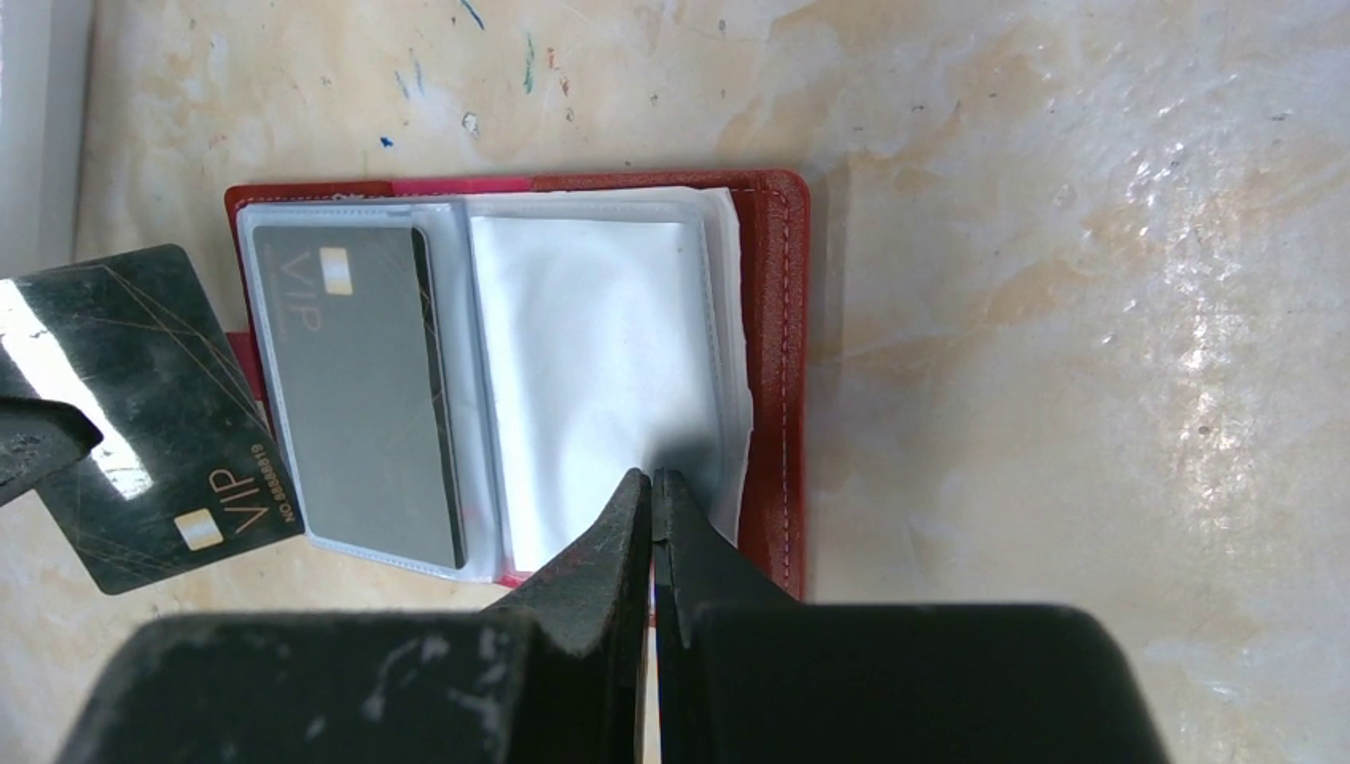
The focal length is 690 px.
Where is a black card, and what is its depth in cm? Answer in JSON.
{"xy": [175, 500], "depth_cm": 18.3}
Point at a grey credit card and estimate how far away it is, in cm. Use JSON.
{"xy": [339, 279], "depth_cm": 16.1}
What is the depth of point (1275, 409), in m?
0.11
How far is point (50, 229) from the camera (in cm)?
22.1
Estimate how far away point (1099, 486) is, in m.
0.12
